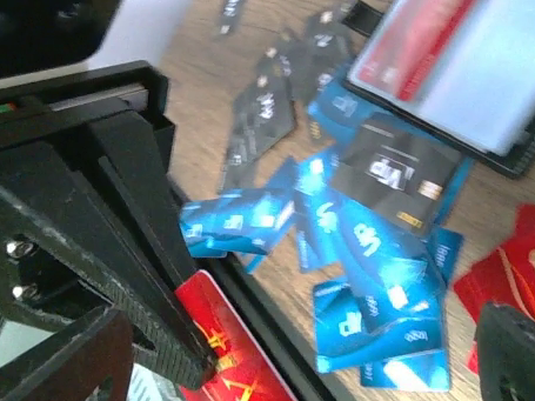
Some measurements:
Nudging the dark card seen at [396, 169] sideways with fingers on its left side in the camera's view: away from the gripper or toward the gripper? -> Away from the gripper.
For someone opposite the camera, to bring the dark card seen at [396, 169] closer to the red credit card seen at [247, 391], should I say move it to your left or right? -> Right.
If someone wrongly assumed the red credit card seen at [247, 391] and the dark card seen at [396, 169] were equally far from the camera, would they overestimate or underestimate how big the dark card seen at [396, 169] is compared with the red credit card seen at [247, 391]? -> Underestimate.
If both were identical tools, which would look smaller to this wrist camera, the dark card seen at [396, 169] or the red credit card seen at [247, 391]? -> The dark card.
Suppose you tipped the photo onto its side so its top edge faced right. Which of the red credit card seen at [247, 391] or the dark card seen at [396, 169] would sit nearer the left edge? -> The red credit card.
If you stood in front of the camera looking at it, would the card holder seen at [362, 19] be on your left? -> Yes.
